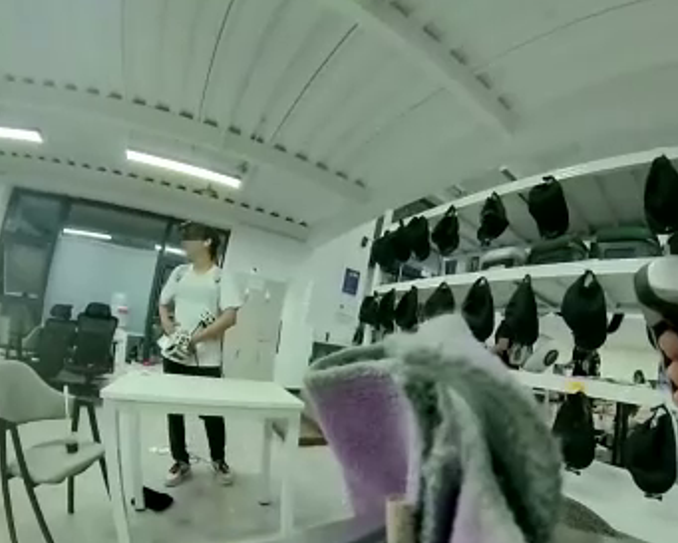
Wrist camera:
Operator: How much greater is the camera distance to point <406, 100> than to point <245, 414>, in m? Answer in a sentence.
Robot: The difference in camera distance, point <406, 100> minus point <245, 414>, is 1.11 m.
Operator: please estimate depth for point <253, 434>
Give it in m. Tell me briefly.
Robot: The photo places point <253, 434> at a depth of 2.90 m.
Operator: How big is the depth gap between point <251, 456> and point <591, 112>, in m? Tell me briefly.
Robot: Relative to point <591, 112>, point <251, 456> is further back by 0.81 m.
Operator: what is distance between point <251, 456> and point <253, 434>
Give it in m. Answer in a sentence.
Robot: Taking depth into account, point <251, 456> and point <253, 434> are 0.59 m apart.
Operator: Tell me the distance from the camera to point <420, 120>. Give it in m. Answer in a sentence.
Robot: In this image, the depth of point <420, 120> is roughly 2.45 m.
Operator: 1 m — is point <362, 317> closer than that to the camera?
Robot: Nope
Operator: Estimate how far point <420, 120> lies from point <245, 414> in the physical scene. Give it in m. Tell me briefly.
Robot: As the crow flies, point <245, 414> to point <420, 120> is 2.46 m.
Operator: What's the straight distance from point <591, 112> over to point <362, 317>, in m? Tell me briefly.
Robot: Point <591, 112> and point <362, 317> sit about 2.04 m from each other.
